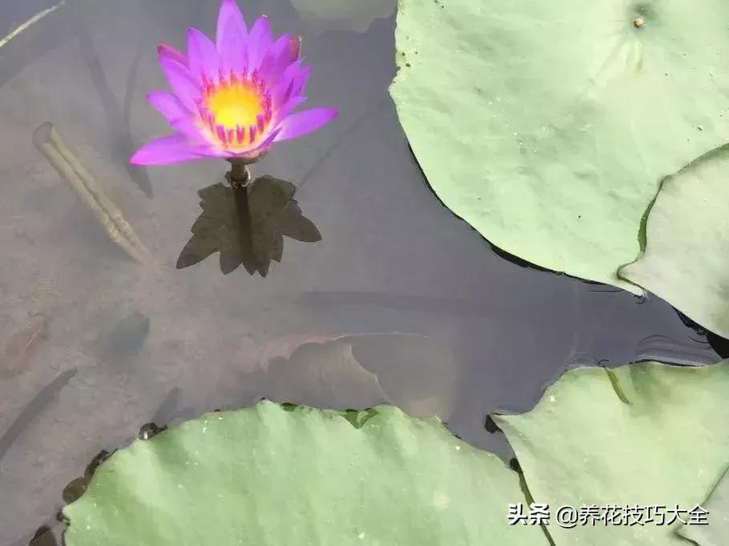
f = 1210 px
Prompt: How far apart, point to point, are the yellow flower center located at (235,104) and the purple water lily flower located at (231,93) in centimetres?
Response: Approx. 0.6 cm

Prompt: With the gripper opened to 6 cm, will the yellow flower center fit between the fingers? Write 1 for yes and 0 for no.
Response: 1

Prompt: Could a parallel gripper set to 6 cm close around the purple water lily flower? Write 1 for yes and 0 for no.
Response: 0

